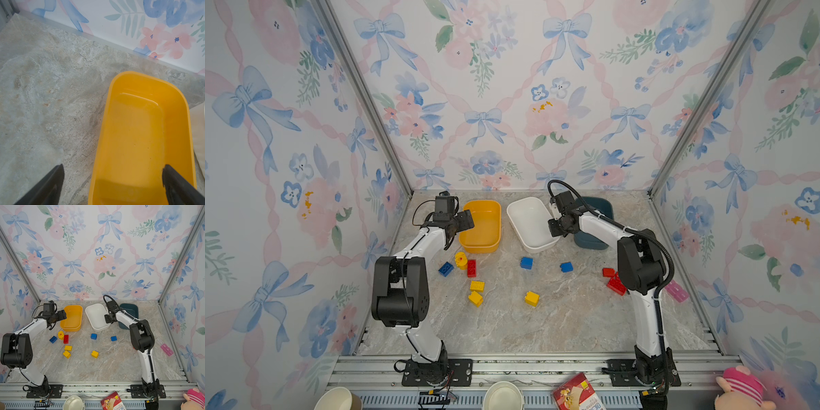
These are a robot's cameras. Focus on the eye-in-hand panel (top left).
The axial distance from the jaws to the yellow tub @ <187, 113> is 13.1 cm.
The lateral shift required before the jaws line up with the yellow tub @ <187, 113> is 14.9 cm to the right.
